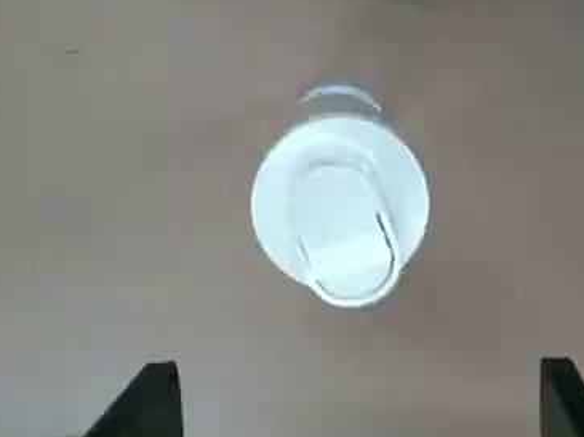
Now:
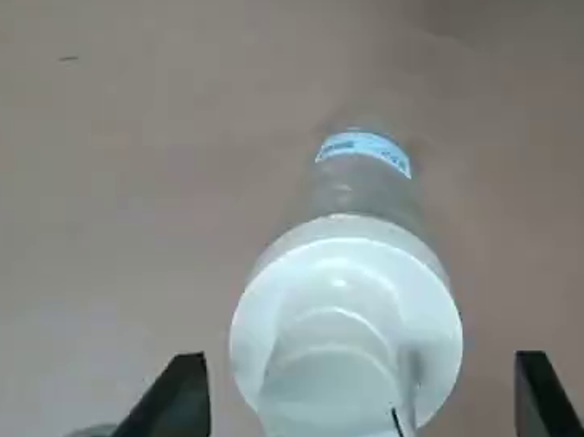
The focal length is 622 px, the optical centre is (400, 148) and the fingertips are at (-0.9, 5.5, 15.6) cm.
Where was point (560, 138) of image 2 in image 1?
[511, 82]
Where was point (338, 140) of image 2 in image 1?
[316, 95]
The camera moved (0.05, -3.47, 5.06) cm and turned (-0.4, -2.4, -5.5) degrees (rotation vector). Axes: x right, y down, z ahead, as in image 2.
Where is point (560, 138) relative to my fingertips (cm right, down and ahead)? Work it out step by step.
Same point in image 1: (511, 82)
Lens distortion: small
With the camera's turn undone = (511, 82) rotated by (0.4, 2.4, 5.5) degrees = (544, 89)
Shift in y = 89 - 138 = -49 px
Pixels from centre = 89 - 148 = -59 px
Depth = (focal length * move down - pixels from centre * move ahead) / shift = (622 * (-3.47) - (-59) * 5.06) / (-49) = (-2158.34 - (-298.54)) / (-49) = -1859.8 / (-49) = 38.0 cm
Right of the camera = (x - centre x) * depth / focal length = (560 - 400) * 38.0 / 622 = 9.8 cm
Down from the camera = (y - centre y) * depth / focal length = (138 - 148) * 38.0 / 622 = -0.6 cm
From the fingertips = (right, down, depth) - fingertips = (9.8, -0.6, 38.0) - (-0.9, 5.5, 15.6) = (10.7, -6.1, 22.4) cm
Between the fingers? no
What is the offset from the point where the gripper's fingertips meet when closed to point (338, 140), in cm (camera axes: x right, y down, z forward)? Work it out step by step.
Same point in image 1: (316, 95)
Lens distortion: small
With the camera's turn undone = (316, 95) rotated by (0.4, 2.4, 5.5) degrees = (348, 84)
Shift in y = 84 - 140 = -56 px
Pixels from centre = 84 - 148 = -64 px
Depth = (focal length * move down - pixels from centre * move ahead) / shift = (622 * (-3.47) - (-64) * 5.06) / (-56) = (-2158.34 - (-323.84)) / (-56) = -1834.5 / (-56) = 32.8 cm
Right of the camera = (x - centre x) * depth / focal length = (338 - 400) * 32.8 / 622 = -3.3 cm
Down from the camera = (y - centre y) * depth / focal length = (140 - 148) * 32.8 / 622 = -0.4 cm
From the fingertips = (right, down, depth) - fingertips = (-3.3, -0.4, 32.8) - (-0.9, 5.5, 15.6) = (-2.4, -5.9, 17.2) cm
Between the fingers? no
